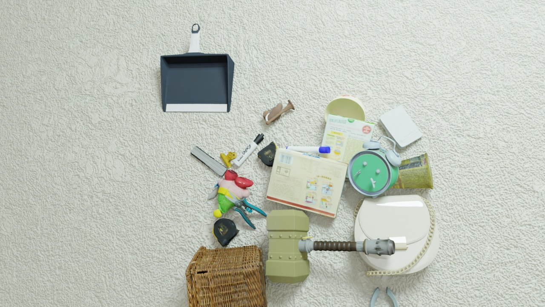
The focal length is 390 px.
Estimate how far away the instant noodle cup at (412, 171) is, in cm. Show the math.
Edge pixels: (391, 187), (433, 187)
Physical size parallel to the image plane ≈ 11.3 cm
Size in the image = 433 - 391 = 42 px
Distance = focal length · physical size / size in the image = 390 · 11.3 / 42 = 104.9 cm
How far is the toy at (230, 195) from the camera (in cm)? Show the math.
Edge pixels: (242, 177), (214, 216)
Physical size parallel to the image plane ≈ 14.3 cm
Size in the image = √((242 - 214)² + (216 - 177)²) = 48 px
Distance = focal length · physical size / size in the image = 390 · 14.3 / 48 = 116.2 cm
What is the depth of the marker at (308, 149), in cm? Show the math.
Edge pixels: (286, 149), (330, 149)
Physical size parallel to the image plane ≈ 12.9 cm
Size in the image = 330 - 286 = 44 px
Distance = focal length · physical size / size in the image = 390 · 12.9 / 44 = 114.3 cm
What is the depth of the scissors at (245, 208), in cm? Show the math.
Edge pixels: (219, 195), (254, 226)
Physical size parallel to the image plane ≈ 13.6 cm
Size in the image = √((254 - 219)² + (226 - 195)²) = 47 px
Distance = focal length · physical size / size in the image = 390 · 13.6 / 47 = 112.9 cm
